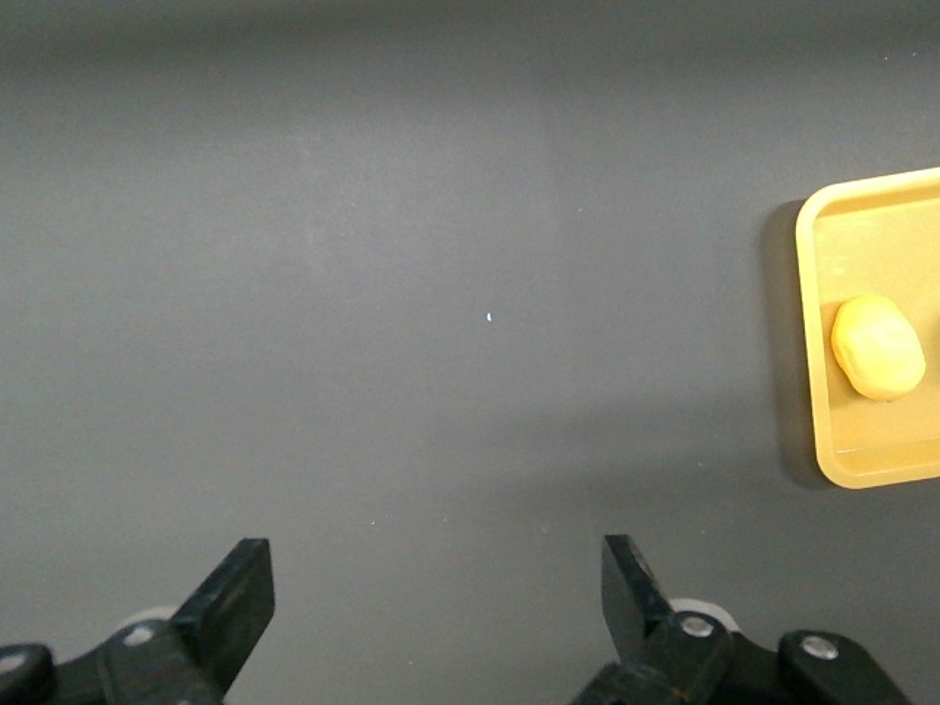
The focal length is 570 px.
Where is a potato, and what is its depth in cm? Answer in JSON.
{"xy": [879, 345], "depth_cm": 44.1}
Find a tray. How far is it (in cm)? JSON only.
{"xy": [812, 279], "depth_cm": 48.2}
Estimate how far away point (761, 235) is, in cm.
50.1
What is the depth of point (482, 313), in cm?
50.9
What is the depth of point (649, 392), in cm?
51.5
